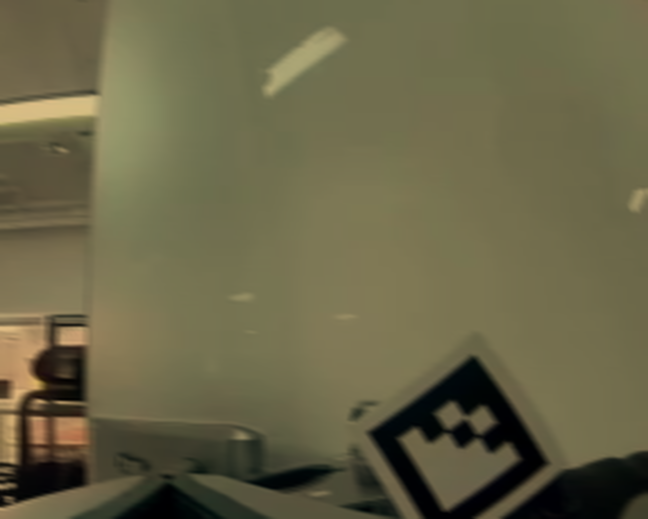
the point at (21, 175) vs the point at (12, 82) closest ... The point at (12, 82)
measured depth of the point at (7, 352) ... 2.76 m
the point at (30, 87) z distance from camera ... 2.36 m
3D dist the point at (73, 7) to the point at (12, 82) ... 1.07 m
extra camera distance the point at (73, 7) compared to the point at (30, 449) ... 1.13 m
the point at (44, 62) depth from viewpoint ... 2.22 m
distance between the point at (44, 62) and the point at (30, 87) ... 0.36 m
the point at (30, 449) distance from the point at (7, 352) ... 3.29 m
